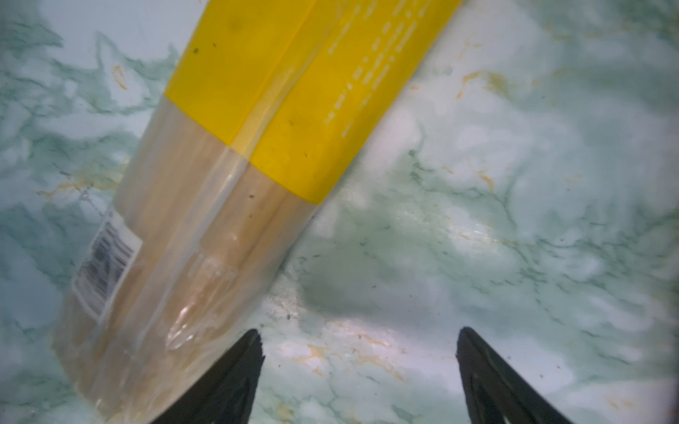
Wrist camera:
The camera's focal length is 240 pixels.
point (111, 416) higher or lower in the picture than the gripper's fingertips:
Lower
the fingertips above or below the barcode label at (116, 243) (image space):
Below
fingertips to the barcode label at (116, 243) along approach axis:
1.6 cm
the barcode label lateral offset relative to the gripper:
Left by 9.4 cm
